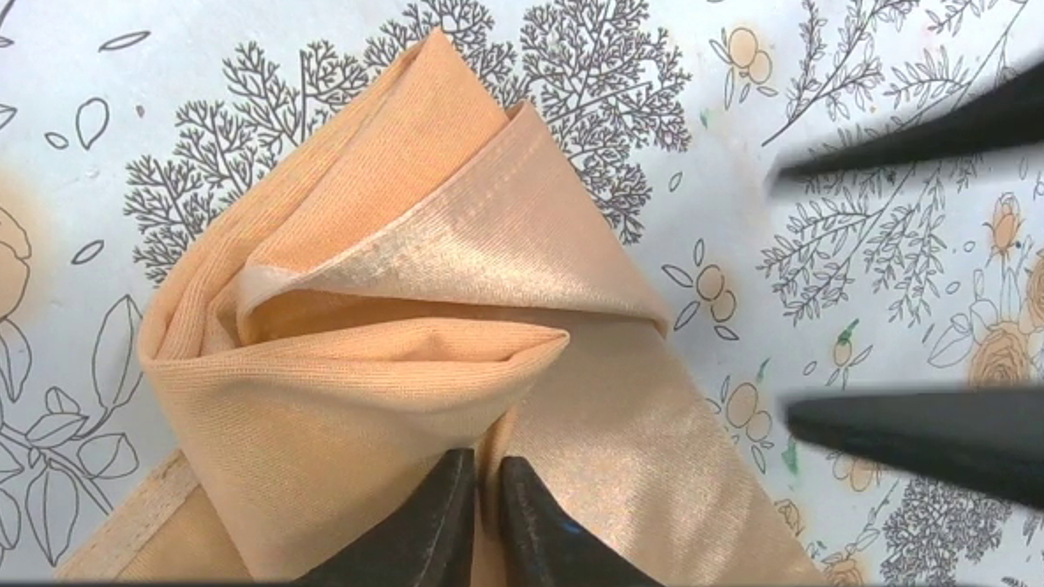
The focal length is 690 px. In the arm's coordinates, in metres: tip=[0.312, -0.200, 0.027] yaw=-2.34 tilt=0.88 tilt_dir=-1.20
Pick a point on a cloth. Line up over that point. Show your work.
Cloth: pixel (422, 291)
Going straight down, the gripper lands at: (486, 468)
Gap right in the image ≈ -0.023 m
Gap up in the image ≈ 0.037 m
Image right, in the arm's axes = (cos(yaw), sin(yaw)) = (cos(-2.34), sin(-2.34)) = (-0.696, -0.718)
Image up, in the arm's axes = (-sin(yaw), cos(yaw)) = (0.718, -0.696)
Move = gap right × image right + gap up × image up = -0.023 × (-0.696, -0.718) + 0.037 × (0.718, -0.696) = (0.043, -0.009) m
Target = tip + move = (0.312, -0.200) + (0.043, -0.009) = (0.355, -0.209) m
Length of the move = √(0.043² + (-0.009)²) = 0.044 m
Already lined up (within 0.02 m)? 0.044 ≥ 0.02, so no
